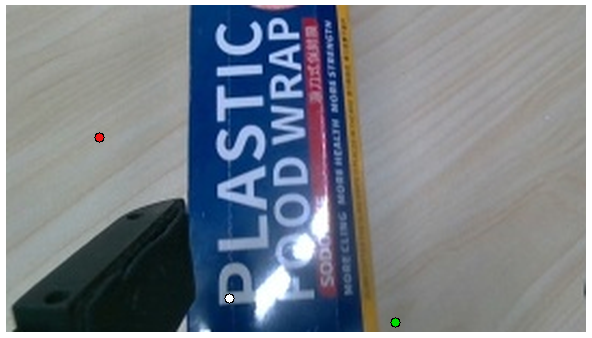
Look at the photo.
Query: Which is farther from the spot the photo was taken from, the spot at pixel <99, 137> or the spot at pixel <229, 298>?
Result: The spot at pixel <99, 137>
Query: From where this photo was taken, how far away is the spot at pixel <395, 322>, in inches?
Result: 6.8 inches
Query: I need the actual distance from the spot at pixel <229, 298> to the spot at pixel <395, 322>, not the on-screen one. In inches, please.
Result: 3.1 inches
